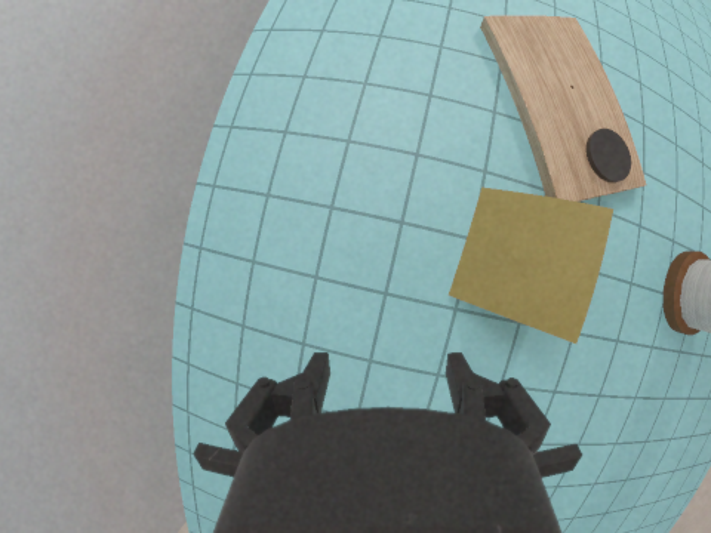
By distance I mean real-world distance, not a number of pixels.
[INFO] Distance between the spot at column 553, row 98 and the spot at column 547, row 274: 15.5 centimeters
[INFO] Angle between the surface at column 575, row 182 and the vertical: 90°
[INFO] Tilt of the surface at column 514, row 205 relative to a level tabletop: 44°
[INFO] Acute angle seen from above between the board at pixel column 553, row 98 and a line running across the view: 75°
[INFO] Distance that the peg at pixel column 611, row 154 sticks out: 0.7 centimeters
